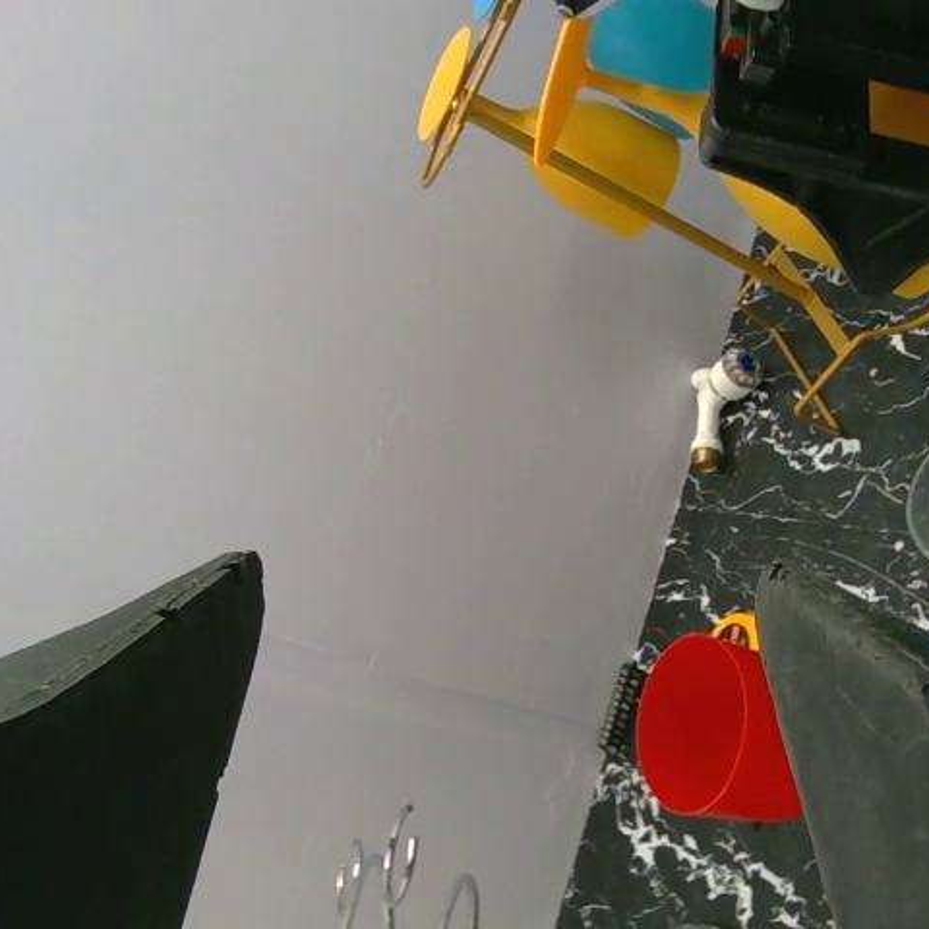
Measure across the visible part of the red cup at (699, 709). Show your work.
Actual size ~ 8.7 cm
Endpoints: (679, 637), (730, 820)
Apparent size = sqrt((730 - 679)**2 + (820 - 637)**2) = 190 px
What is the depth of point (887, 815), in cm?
9.7
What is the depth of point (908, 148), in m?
0.26
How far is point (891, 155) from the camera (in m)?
0.26
